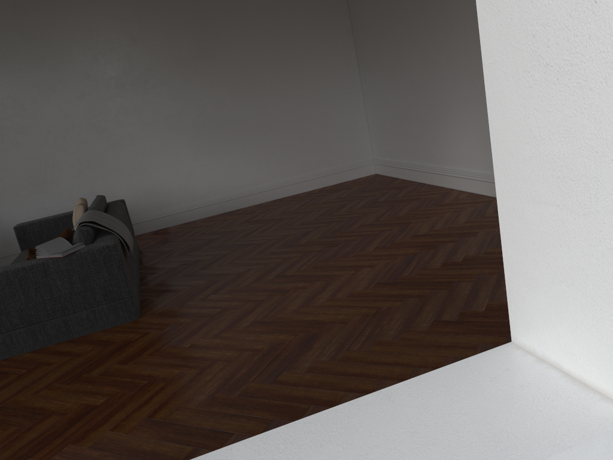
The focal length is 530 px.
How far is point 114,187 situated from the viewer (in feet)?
23.9

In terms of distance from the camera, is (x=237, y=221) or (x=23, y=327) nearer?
(x=23, y=327)

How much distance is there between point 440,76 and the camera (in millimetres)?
5978

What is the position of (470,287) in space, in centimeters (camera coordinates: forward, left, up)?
(351, -109, -30)

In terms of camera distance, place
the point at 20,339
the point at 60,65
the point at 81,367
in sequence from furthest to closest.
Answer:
1. the point at 60,65
2. the point at 20,339
3. the point at 81,367

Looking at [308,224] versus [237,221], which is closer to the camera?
[308,224]

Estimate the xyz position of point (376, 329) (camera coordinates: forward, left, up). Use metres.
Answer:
(3.20, -0.42, -0.53)

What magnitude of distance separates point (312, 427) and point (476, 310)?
8.08ft

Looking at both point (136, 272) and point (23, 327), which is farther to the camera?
point (136, 272)

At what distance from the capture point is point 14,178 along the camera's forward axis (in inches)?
271

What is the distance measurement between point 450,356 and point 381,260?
1708 millimetres

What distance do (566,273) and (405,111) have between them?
639 centimetres

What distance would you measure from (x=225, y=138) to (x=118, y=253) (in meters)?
3.89

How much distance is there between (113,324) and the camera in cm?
414

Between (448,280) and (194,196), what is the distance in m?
4.78

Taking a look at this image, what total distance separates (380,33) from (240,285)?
14.2ft

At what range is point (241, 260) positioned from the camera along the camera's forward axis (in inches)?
204

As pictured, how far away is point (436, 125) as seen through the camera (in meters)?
6.33

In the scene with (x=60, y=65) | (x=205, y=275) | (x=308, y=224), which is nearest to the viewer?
(x=205, y=275)

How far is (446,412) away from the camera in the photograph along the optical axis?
89 centimetres

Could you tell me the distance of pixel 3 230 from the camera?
697 centimetres

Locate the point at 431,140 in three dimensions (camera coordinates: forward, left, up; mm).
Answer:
(6516, -1540, 1241)

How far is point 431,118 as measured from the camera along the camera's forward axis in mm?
6390
